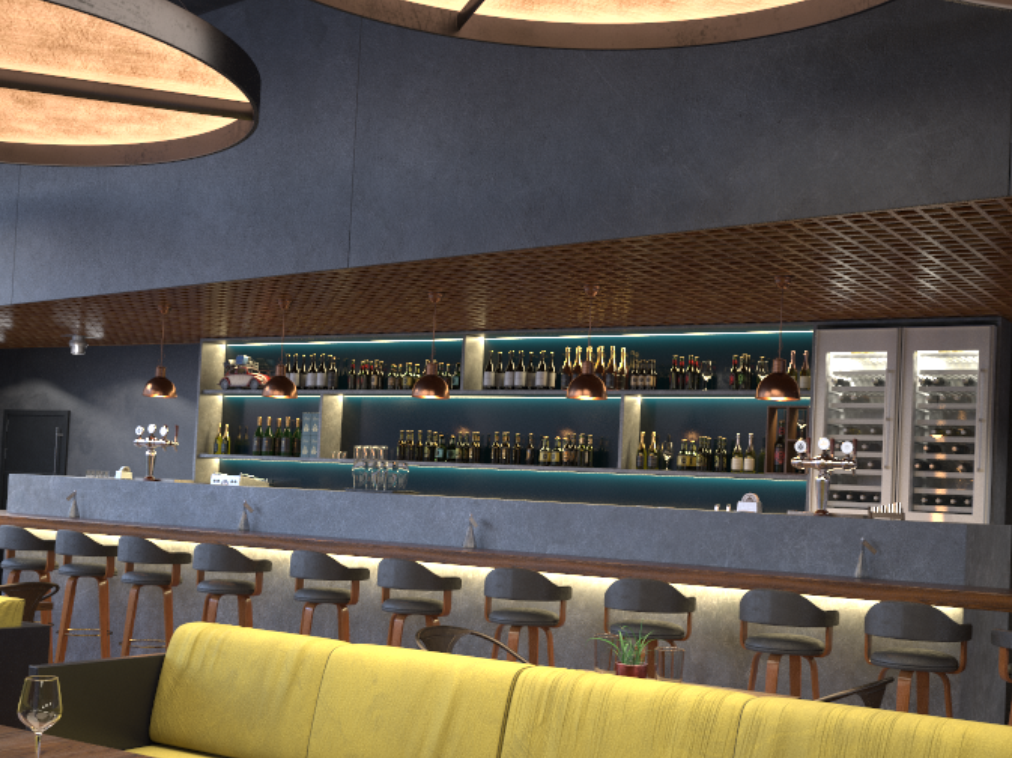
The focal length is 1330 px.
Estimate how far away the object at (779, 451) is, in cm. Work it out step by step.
Edges: (780, 423), (778, 473)
True span ≈ 34.6 cm
Span in pixels = √((780 - 778)² + (473 - 423)²) = 50 px
Depth = focal length × true span / span in pixels = 1330 × 34.6 / 50 = 920.4 cm
